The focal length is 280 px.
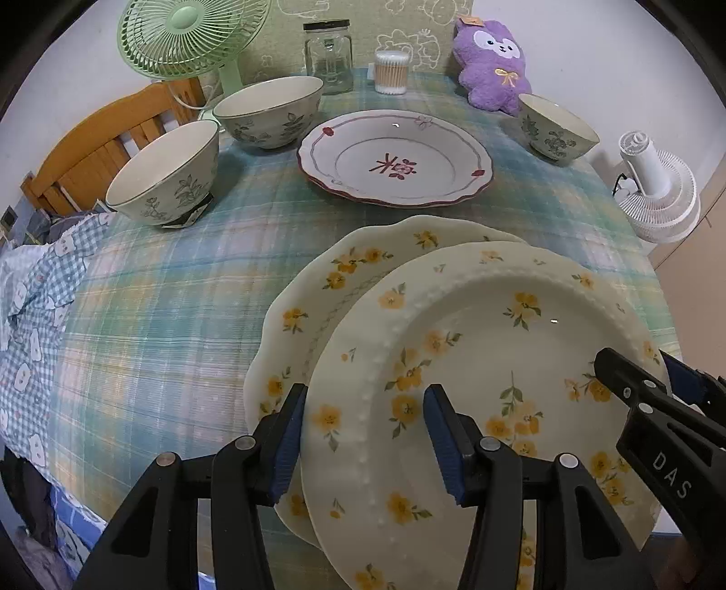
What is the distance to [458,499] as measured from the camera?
62mm

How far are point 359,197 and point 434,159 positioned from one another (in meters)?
0.124

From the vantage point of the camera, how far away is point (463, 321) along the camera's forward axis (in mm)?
134

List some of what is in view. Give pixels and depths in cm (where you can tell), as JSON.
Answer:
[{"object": "yellow-flowered plate", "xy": [499, 363], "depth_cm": 13.2}, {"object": "purple toy", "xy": [492, 68]}, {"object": "woven plaid cloth", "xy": [182, 295], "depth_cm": 18.7}, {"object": "jar", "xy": [329, 57]}, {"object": "beaded yellow-flower plate", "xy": [477, 363], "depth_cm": 13.2}, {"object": "bowls", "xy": [168, 177], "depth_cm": 15.0}]

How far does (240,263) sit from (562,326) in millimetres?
225

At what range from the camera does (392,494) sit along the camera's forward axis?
0.093m

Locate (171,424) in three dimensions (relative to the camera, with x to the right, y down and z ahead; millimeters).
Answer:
(-132, 73, 145)

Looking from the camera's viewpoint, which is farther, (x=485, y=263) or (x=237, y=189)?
(x=237, y=189)

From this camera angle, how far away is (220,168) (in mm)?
260

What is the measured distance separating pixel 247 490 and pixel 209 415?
0.117 meters

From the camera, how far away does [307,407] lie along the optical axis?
0.334 feet

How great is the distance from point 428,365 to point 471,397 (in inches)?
1.09

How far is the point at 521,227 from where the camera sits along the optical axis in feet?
0.706

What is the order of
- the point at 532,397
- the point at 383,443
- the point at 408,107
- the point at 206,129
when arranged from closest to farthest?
1. the point at 383,443
2. the point at 532,397
3. the point at 206,129
4. the point at 408,107

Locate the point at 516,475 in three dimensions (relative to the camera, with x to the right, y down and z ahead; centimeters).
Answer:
(4.0, 4.2, 5.7)

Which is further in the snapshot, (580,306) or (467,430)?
(580,306)

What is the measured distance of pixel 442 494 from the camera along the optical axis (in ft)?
0.332

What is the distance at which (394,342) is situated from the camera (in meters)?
0.117
